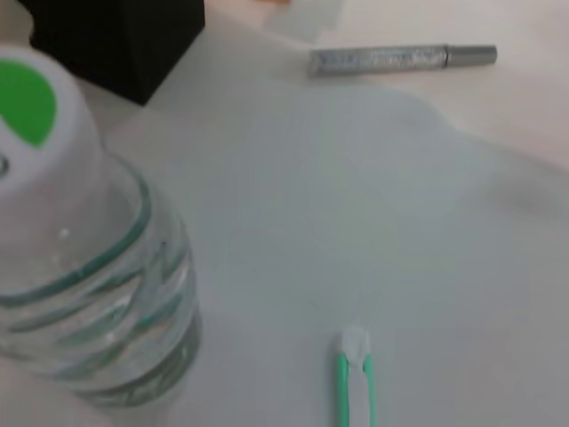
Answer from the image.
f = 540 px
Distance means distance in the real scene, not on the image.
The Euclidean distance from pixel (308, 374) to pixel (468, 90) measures 20 cm.
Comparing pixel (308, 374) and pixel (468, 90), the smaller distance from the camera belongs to pixel (308, 374).
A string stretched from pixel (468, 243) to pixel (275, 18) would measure 18 cm.
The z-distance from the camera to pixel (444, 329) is 26 cm.
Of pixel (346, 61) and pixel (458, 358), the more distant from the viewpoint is pixel (346, 61).
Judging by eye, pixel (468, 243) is 29 cm from the camera.
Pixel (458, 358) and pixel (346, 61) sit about 17 cm from each other.
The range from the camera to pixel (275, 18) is 34 cm.
